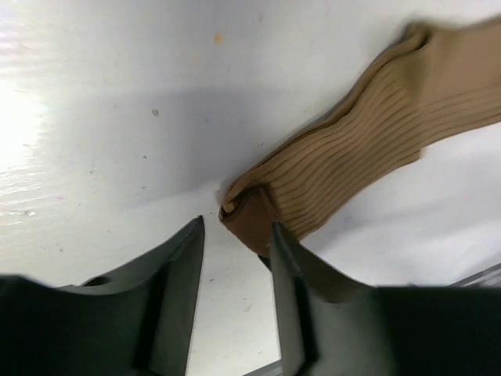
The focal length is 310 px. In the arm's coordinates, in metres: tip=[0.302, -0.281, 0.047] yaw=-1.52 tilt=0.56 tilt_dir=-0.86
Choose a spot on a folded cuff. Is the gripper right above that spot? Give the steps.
Folded cuff: at (250, 211)
Spot straight below the gripper: (212, 191)
Error right in the picture: about 0.020 m
Error up in the picture: about -0.013 m
Picture right, in the arm's axes = (cos(yaw), sin(yaw)) = (cos(-1.52), sin(-1.52)) = (0.051, -0.999)
Picture up, in the arm's axes = (-sin(yaw), cos(yaw)) = (0.999, 0.051)
Move = error right * picture right + error up * picture up = 0.020 * (0.051, -0.999) + (-0.013) * (0.999, 0.051) = (-0.012, -0.021) m
New position = tip + move = (0.302, -0.281) + (-0.012, -0.021) = (0.290, -0.302) m
Length of the move = sqrt((-0.012)^2 + (-0.021)^2) = 0.024 m
Lined up (within 0.02 m)? 0.024 >= 0.02, so no
